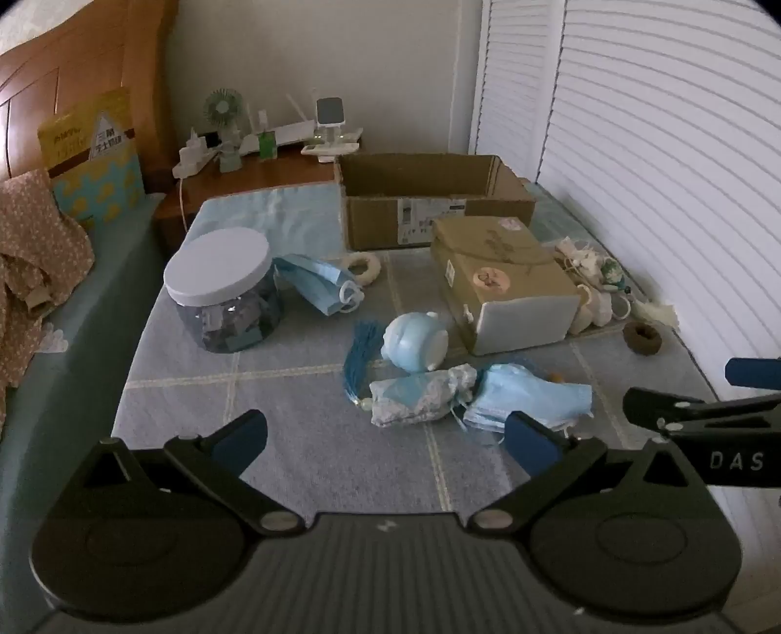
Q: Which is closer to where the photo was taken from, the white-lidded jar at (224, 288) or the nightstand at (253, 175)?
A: The white-lidded jar, by the look of it.
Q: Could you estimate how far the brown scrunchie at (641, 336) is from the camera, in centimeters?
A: I'd estimate 28.7 centimeters.
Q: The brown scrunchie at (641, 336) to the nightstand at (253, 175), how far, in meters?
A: Close to 0.775 meters.
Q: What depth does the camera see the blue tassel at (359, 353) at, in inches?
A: It's roughly 11.6 inches from the lens.
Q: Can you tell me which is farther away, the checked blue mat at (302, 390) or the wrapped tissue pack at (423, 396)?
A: The checked blue mat is deeper.
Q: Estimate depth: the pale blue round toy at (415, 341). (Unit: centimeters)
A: Depth: 25.5 centimeters.
